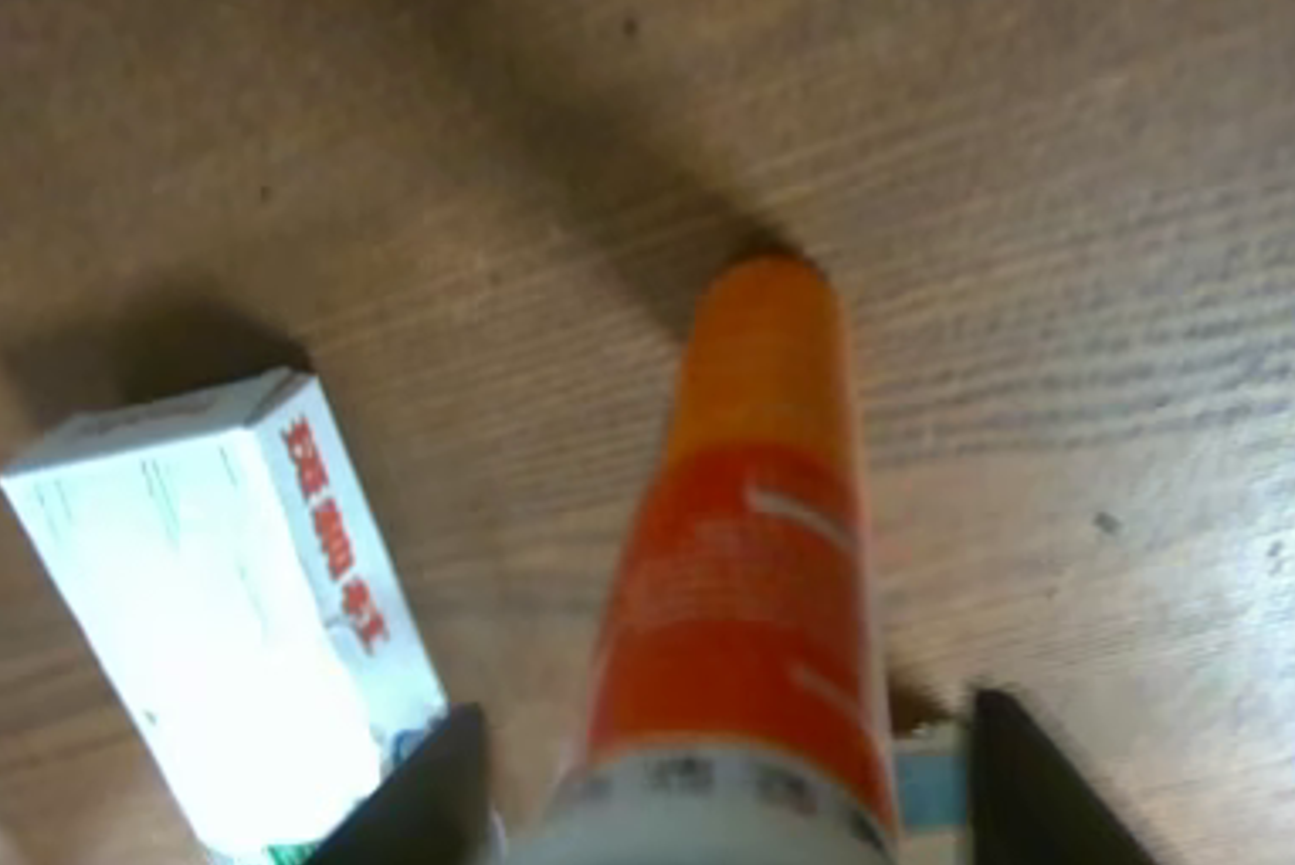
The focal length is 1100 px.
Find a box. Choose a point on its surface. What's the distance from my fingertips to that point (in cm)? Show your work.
Where the fingertips would meet: at (683, 763), depth ≈ 9.5 cm
Box: at (188, 500), depth ≈ 18.7 cm
Ahead = object depth - fingertip depth = 18.7 - 9.5 = 9.2 cm
Right of the fingertips ≈ -8.4 cm
Down from the fingertips ≈ -1.1 cm
Distance = √(ahead² + right² + down²) = √(9.2² + (-8.4)² + (-1.1)²) = 12.5 cm
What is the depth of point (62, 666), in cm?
24.3
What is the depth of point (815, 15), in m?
0.177
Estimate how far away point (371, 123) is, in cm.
19.2
